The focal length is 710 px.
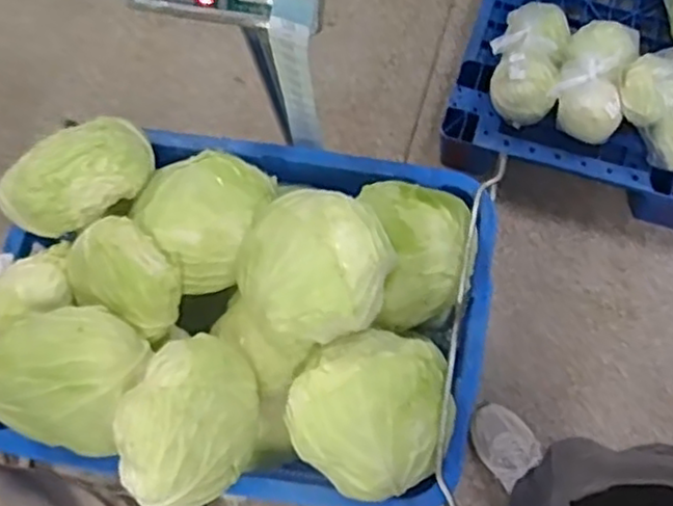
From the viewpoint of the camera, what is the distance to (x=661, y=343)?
4.364 ft

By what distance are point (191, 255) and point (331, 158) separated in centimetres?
25.6

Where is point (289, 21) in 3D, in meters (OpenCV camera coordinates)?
(-0.054, -0.273, 0.844)

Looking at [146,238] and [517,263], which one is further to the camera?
[517,263]

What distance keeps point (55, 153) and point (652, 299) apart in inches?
42.72

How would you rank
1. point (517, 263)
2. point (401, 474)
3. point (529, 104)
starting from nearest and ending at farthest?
point (401, 474) < point (529, 104) < point (517, 263)

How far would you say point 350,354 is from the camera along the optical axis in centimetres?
84.2

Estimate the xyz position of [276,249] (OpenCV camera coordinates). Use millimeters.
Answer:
(-68, -4, 848)

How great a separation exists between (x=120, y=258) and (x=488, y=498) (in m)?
0.802

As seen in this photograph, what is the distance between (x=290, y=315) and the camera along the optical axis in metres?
0.820

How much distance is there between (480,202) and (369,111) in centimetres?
71.4

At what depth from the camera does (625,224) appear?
142.8cm

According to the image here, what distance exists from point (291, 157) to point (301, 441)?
16.39 inches

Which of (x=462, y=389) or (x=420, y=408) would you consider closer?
(x=420, y=408)

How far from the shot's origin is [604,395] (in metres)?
1.320

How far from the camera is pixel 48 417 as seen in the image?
33.10 inches

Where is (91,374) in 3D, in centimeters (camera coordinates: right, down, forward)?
(-26.8, 13.4, 82.5)

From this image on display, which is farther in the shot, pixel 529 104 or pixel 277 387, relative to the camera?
pixel 529 104

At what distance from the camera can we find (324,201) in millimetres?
859

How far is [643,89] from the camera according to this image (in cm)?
122.2

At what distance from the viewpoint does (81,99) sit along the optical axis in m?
1.703

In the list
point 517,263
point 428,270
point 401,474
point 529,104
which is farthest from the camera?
point 517,263

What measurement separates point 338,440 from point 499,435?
0.565 m
